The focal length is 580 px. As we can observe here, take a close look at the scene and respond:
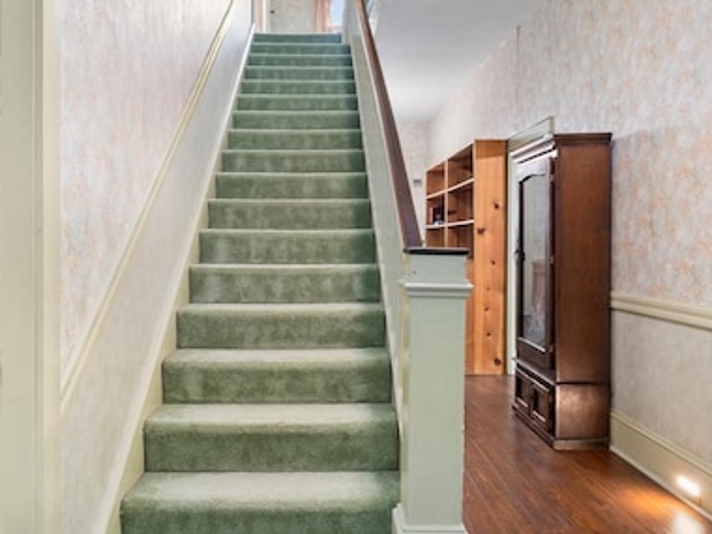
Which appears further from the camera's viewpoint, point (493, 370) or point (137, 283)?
point (493, 370)

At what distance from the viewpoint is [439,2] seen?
4.50 m

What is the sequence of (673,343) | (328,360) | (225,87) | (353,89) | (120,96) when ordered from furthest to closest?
(353,89), (225,87), (673,343), (328,360), (120,96)

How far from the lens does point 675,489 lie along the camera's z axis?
2836 mm

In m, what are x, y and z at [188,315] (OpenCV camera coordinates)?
(-0.76, 0.22, 2.58)

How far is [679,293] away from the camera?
9.34 feet

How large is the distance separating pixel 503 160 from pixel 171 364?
391 centimetres

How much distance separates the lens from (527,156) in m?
3.86

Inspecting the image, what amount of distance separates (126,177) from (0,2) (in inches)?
27.3

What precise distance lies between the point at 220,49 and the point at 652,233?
108 inches

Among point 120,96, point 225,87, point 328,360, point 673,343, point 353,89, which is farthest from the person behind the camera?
point 353,89

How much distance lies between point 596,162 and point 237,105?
255 cm

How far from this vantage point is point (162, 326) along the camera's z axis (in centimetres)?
237

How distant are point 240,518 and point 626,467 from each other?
2230mm

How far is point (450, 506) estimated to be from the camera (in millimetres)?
1599

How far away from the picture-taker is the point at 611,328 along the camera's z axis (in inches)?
136

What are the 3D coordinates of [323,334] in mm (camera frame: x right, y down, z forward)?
(-151, 300, 2597)

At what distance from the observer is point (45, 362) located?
1395 mm

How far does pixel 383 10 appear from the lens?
4667 millimetres

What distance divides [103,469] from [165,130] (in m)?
1.38

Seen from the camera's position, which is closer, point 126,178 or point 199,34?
point 126,178

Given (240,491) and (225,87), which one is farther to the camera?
(225,87)

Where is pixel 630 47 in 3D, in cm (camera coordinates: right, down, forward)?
(150, -121, 327)
